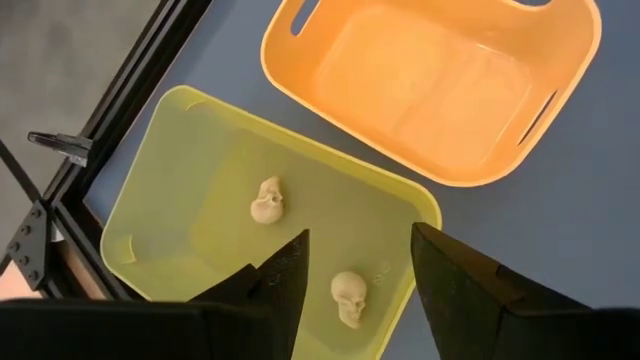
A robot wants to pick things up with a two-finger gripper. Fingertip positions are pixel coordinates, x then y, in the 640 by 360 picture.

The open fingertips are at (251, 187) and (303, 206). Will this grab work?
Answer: Yes

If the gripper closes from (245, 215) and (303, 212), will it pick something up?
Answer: Yes

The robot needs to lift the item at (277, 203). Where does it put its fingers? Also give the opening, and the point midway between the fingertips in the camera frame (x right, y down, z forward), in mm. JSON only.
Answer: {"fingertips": [[249, 200], [299, 199]], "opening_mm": 41, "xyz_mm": [-36, 12, 238]}

